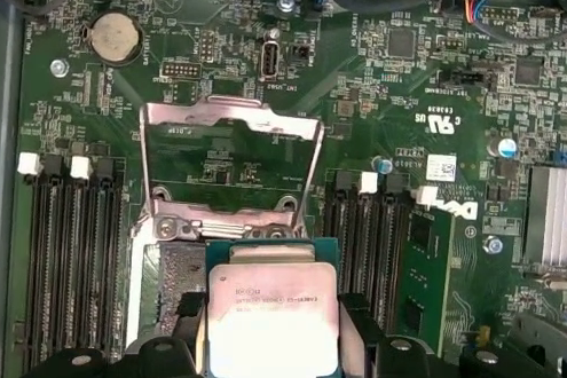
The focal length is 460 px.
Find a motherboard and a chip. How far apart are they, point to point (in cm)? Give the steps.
Motherboard: at (463, 179), depth ≈ 20.0 cm
Chip: at (402, 39), depth ≈ 19.8 cm
Offset across the image ≈ 6.7 cm
Depth offset = 20.0 - 19.8 = 0.2 cm
Straight-line distance = √(offset across the image² + depth offset²) = √(6.7² + 0.2²) = 6.7 cm
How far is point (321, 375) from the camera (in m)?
0.150
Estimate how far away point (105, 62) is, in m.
0.193
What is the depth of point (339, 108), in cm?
19.5
